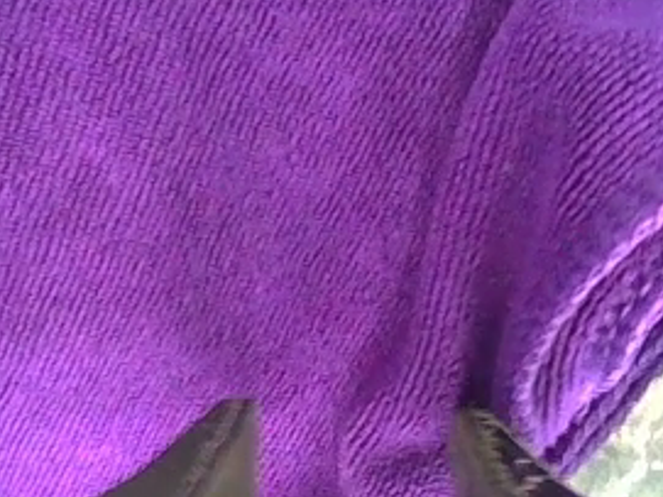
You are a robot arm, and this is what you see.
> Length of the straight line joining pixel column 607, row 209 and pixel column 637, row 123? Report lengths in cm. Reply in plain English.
The direct distance between pixel column 607, row 209 and pixel column 637, row 123 works out to 1.1 centimeters.
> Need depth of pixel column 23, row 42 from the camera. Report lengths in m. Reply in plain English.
Pixel column 23, row 42 has a depth from the camera of 0.136 meters.
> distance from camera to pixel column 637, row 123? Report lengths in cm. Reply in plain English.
The camera sees pixel column 637, row 123 at a depth of 11.6 centimeters.
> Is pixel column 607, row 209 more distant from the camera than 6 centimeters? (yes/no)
yes
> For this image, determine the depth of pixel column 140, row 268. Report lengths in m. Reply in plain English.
From the lens, pixel column 140, row 268 is about 0.153 meters away.
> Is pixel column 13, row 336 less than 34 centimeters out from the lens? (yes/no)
yes
